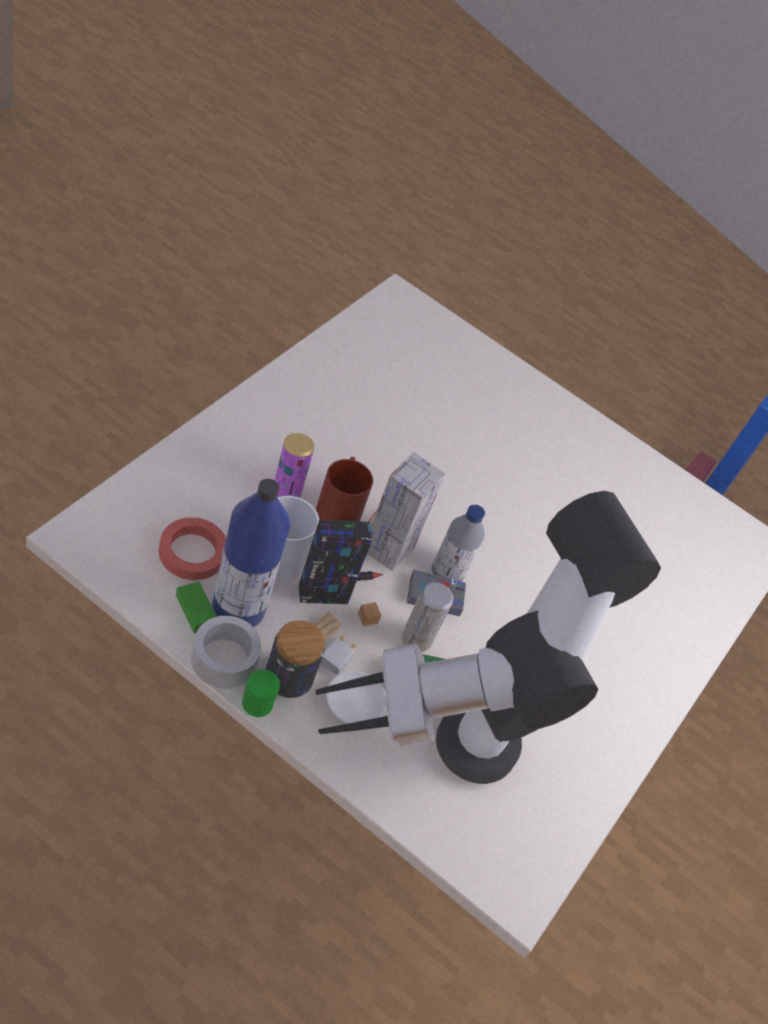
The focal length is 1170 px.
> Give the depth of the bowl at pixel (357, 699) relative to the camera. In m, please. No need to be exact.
From the viewpoint of this photo, the bowl at pixel (357, 699) is 1.8 m away.
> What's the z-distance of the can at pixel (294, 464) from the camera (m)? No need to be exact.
The range from the camera to the can at pixel (294, 464) is 2.0 m.
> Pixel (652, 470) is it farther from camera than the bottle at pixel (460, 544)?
yes
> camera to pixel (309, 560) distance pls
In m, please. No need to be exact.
Pixel (309, 560) appears at a camera distance of 1.9 m.
